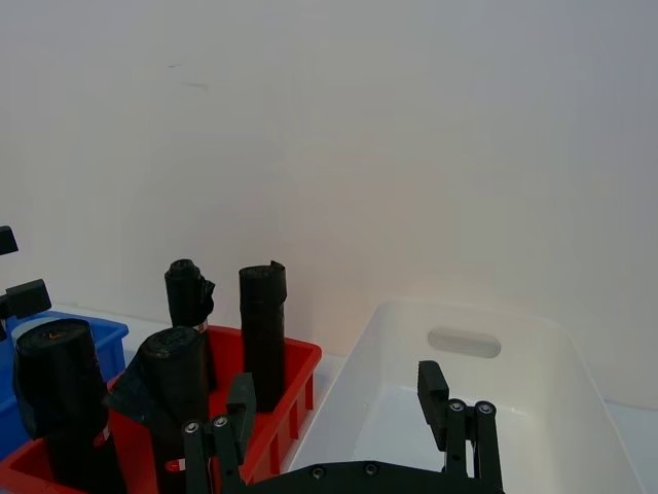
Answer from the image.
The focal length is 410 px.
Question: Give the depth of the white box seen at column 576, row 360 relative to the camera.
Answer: 36.0cm

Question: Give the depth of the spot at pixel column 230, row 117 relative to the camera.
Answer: 50.6cm

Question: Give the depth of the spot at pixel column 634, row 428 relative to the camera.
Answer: 43.6cm

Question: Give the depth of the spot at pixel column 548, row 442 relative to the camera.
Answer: 39.3cm

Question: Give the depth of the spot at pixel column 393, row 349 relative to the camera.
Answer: 48.2cm

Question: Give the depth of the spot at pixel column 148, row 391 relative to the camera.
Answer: 26.9cm

